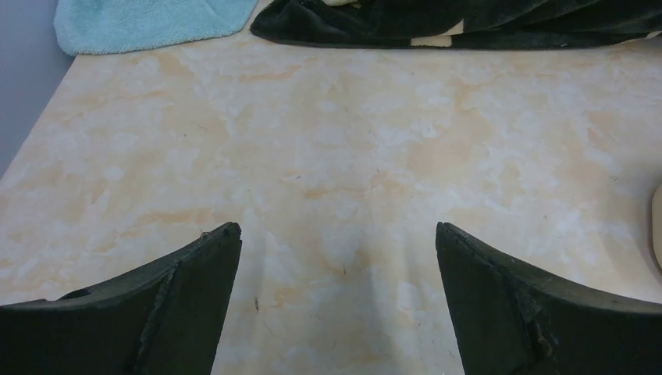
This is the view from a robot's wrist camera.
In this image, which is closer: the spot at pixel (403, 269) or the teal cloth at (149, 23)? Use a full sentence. Of the two, the spot at pixel (403, 269) and the teal cloth at (149, 23), the one nearest the camera is the spot at pixel (403, 269).
